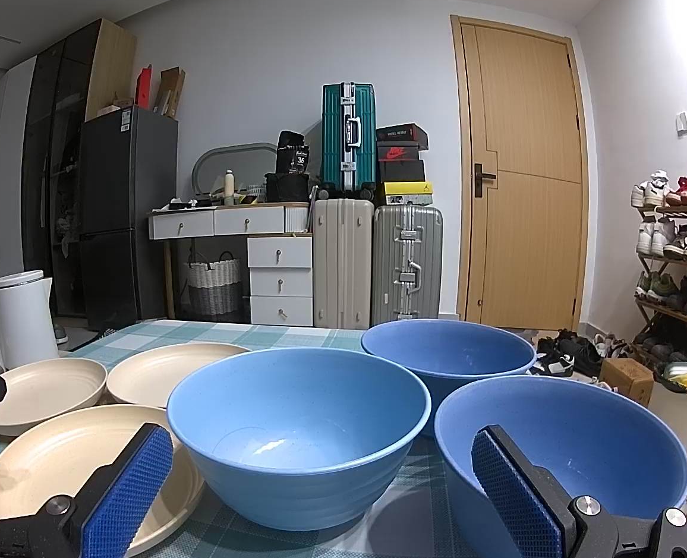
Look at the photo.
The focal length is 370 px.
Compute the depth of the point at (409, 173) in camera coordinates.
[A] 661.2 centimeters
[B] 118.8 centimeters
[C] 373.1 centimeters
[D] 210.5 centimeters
[D] 210.5 centimeters
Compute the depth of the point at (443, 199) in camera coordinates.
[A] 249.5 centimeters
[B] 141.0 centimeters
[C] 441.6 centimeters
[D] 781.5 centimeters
[A] 249.5 centimeters
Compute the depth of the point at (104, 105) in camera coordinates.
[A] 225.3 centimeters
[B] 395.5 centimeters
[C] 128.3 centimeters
[A] 225.3 centimeters
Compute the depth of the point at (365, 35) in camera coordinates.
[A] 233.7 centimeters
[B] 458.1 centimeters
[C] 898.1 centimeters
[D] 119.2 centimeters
[A] 233.7 centimeters
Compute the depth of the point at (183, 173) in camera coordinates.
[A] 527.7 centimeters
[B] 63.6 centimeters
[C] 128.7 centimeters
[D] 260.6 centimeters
[D] 260.6 centimeters
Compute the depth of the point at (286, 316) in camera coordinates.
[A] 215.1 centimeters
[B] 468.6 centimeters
[A] 215.1 centimeters
